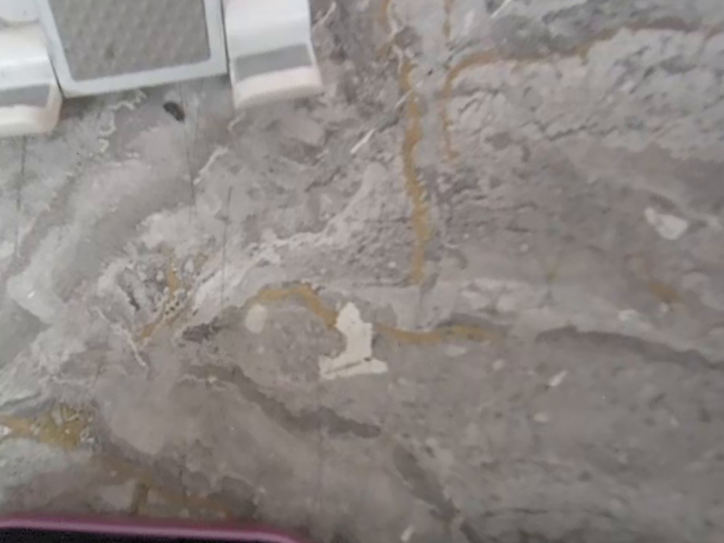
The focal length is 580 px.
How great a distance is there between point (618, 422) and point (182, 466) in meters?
0.080

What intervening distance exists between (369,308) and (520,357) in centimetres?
2.8

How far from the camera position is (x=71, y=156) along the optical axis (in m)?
0.111

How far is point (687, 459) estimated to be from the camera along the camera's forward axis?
0.121 metres

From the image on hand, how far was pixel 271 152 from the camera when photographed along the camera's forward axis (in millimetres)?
117

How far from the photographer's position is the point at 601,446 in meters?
0.119

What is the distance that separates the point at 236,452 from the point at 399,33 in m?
0.084

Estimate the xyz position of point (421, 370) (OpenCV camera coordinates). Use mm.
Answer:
(10, 18, 116)

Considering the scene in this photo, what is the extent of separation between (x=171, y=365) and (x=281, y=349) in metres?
0.022

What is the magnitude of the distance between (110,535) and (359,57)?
0.324ft

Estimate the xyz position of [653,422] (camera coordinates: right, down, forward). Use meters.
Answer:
(0.049, 0.026, 0.121)

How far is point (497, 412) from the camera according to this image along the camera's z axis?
117 mm

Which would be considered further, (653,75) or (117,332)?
(653,75)

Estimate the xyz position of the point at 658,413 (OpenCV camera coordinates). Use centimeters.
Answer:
(5.0, 2.4, 12.2)

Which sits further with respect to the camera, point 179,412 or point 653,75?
point 653,75

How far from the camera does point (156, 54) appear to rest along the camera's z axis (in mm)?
107

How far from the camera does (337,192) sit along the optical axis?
11.8 centimetres

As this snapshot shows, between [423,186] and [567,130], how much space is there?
0.093 feet

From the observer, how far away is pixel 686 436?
122mm

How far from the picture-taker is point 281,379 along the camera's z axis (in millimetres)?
111
